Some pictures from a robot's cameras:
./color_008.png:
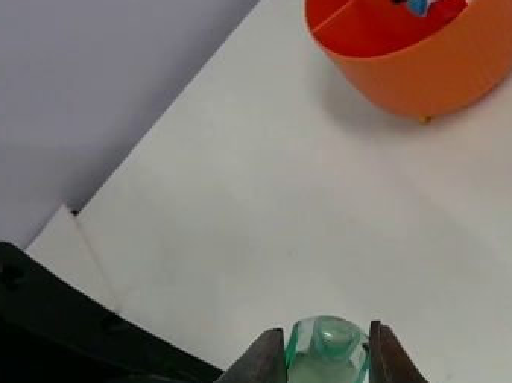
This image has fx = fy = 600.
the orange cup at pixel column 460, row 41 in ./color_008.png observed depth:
36.5 centimetres.
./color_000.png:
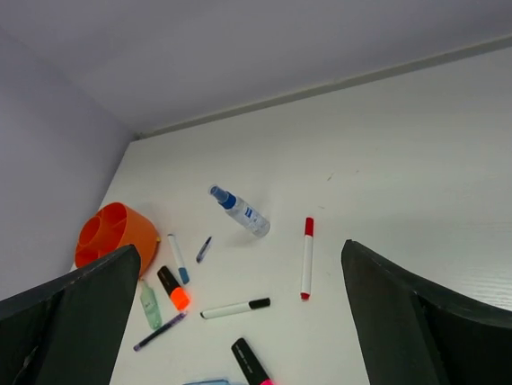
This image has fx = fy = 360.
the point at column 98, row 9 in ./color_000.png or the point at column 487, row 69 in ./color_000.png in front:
The point at column 487, row 69 in ./color_000.png.
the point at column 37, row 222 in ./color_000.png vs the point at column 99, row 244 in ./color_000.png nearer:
The point at column 99, row 244 in ./color_000.png.
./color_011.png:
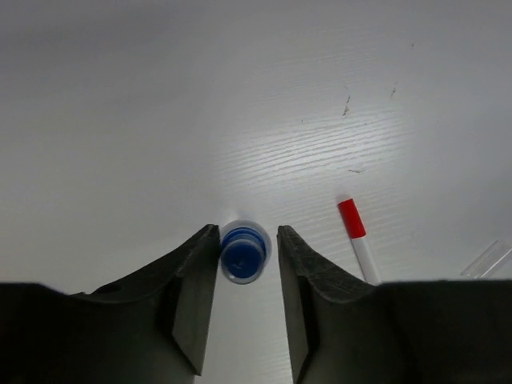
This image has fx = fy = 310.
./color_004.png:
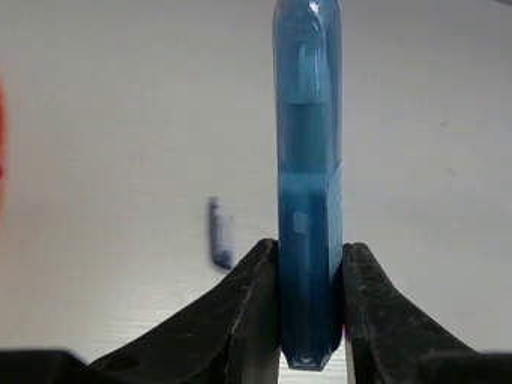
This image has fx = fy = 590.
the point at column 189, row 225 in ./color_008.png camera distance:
56.5 centimetres.
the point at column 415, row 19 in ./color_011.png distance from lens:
25.6 centimetres.
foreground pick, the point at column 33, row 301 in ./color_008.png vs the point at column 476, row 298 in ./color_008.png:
The point at column 33, row 301 in ./color_008.png.
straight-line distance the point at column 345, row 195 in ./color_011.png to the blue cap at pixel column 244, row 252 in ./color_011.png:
13.1 centimetres.
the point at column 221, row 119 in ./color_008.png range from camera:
60.0 centimetres.
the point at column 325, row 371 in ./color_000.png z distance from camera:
41.3 centimetres.
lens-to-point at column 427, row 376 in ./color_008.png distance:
36.3 centimetres.
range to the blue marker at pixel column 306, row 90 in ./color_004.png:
11.5 centimetres.
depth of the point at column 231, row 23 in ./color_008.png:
68.0 centimetres.
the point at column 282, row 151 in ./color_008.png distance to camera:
53.2 centimetres.
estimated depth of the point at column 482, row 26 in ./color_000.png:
52.8 centimetres.
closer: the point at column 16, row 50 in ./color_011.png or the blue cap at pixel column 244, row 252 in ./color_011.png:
The blue cap at pixel column 244, row 252 in ./color_011.png.
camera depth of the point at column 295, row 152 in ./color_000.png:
62.8 centimetres.
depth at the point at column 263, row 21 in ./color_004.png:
48.7 centimetres.
